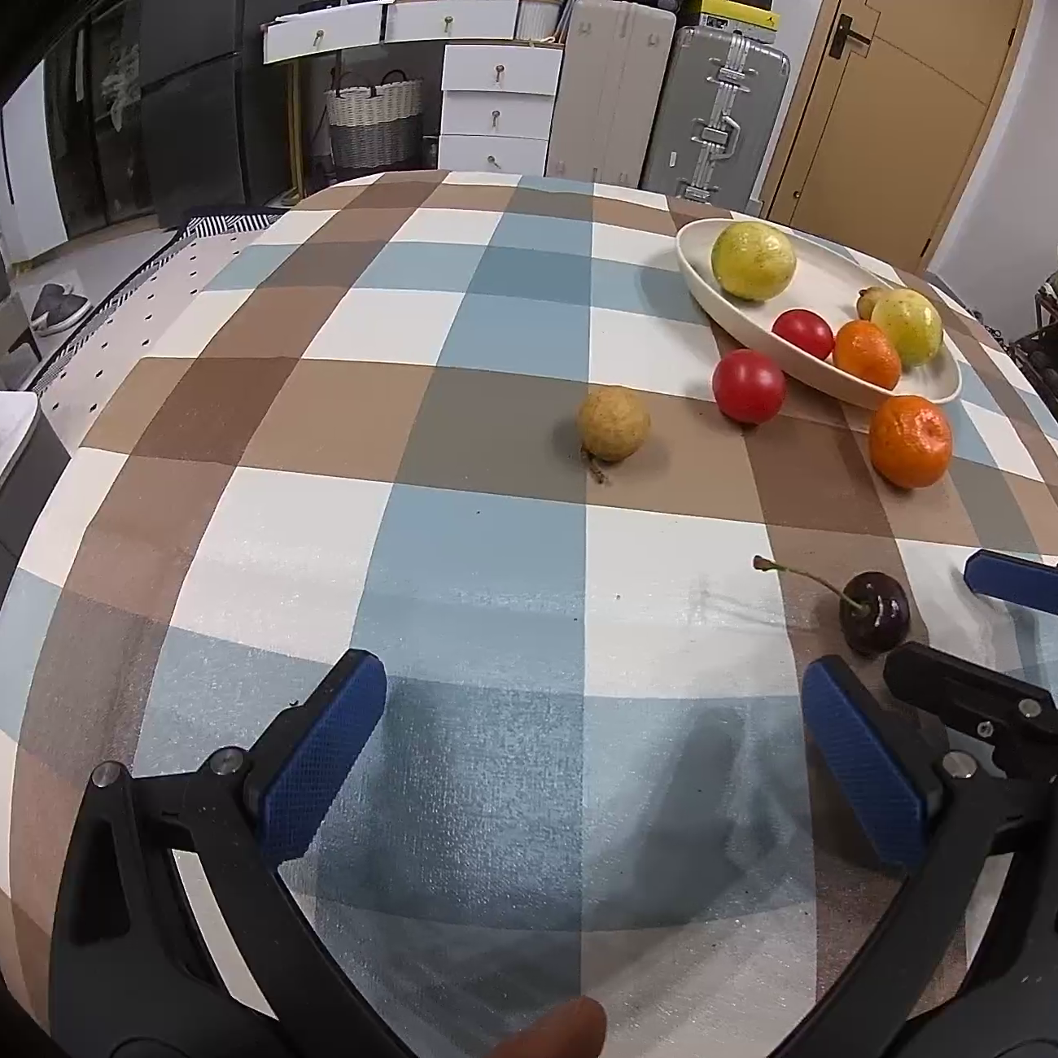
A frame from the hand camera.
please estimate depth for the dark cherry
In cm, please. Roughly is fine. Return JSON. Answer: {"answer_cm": 14}
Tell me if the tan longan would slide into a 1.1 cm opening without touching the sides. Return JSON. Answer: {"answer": false}
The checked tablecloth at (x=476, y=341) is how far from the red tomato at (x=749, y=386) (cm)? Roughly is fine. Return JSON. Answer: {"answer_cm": 12}
